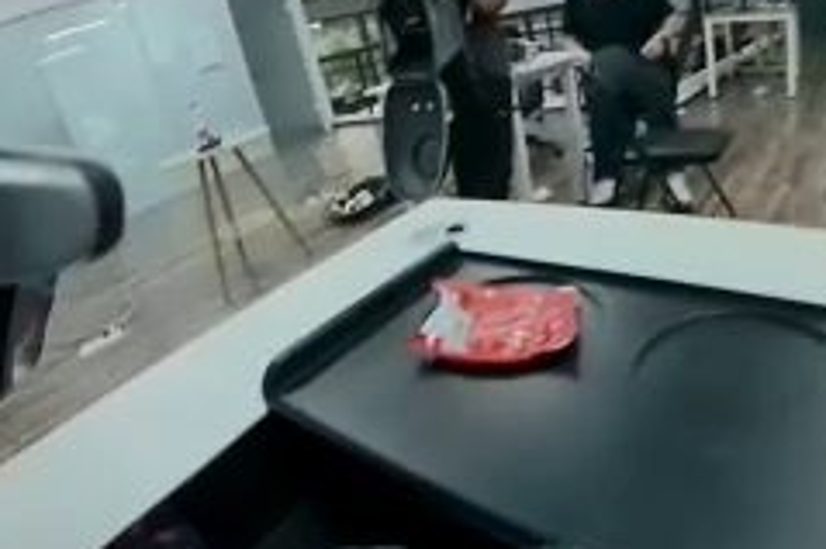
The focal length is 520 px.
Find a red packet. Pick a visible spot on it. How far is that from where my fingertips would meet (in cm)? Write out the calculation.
Where the fingertips would meet: pixel (437, 540), depth: about 10.7 cm
Red packet: pixel (482, 322), depth: about 23.1 cm
Ahead = object depth - fingertip depth = 23.1 - 10.7 = 12.4 cm
Right of the fingertips: about 1.3 cm
Down from the fingertips: about -4.1 cm
Straight-line distance = sqrt(ahead^2 + right^2 + down^2) = sqrt(12.4^2 + 1.3^2 + (-4.1)^2) = 13.1 cm
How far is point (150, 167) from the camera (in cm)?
503.8
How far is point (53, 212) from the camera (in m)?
0.10
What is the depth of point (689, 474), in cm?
14.3
